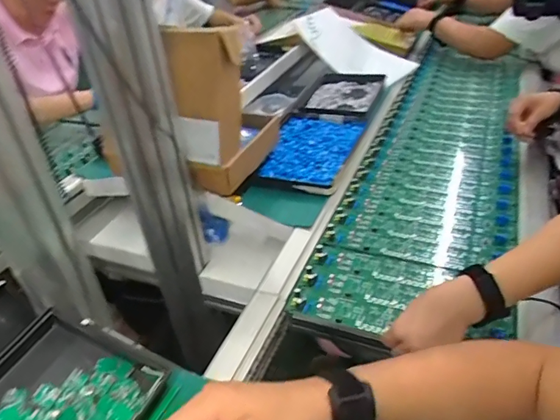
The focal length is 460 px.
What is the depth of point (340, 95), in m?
1.116
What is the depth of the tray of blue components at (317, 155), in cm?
94.3
